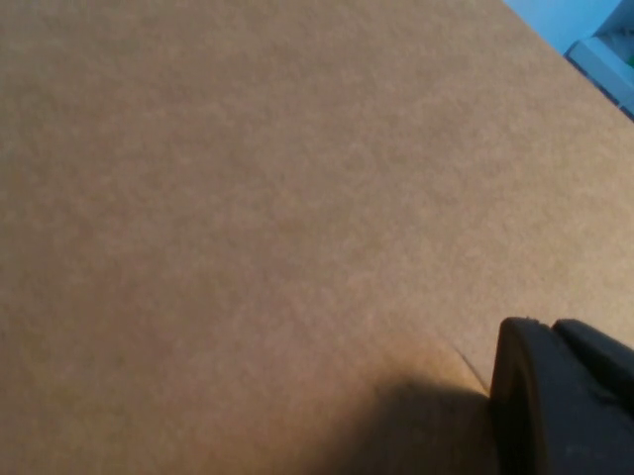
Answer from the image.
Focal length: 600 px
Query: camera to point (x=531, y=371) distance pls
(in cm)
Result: Estimated at 8.6 centimeters.
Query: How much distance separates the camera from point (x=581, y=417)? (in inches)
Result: The depth is 2.4 inches.
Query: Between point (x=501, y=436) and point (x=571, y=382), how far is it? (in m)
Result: That's roughly 0.034 meters.
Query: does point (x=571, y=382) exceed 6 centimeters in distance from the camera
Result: Yes.
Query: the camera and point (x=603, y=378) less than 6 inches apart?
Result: Yes.
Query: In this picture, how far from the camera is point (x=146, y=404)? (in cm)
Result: I'd say 11.9 centimeters.
